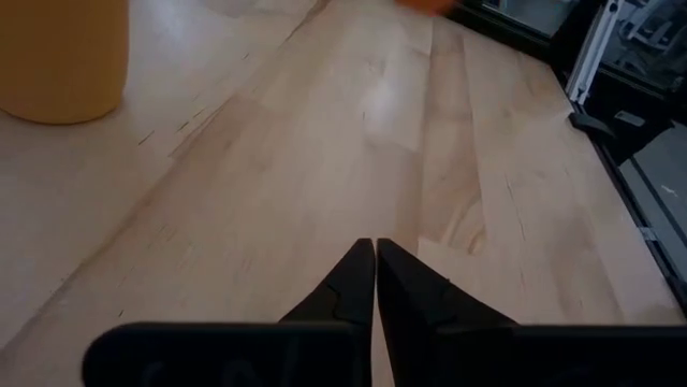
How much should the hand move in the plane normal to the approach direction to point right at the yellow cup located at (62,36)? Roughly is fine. left: 13 centimetres, up: 7 centimetres
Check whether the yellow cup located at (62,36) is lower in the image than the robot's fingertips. no
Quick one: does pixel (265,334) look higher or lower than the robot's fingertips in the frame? lower
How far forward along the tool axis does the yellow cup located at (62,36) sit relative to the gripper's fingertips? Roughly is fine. 6 centimetres
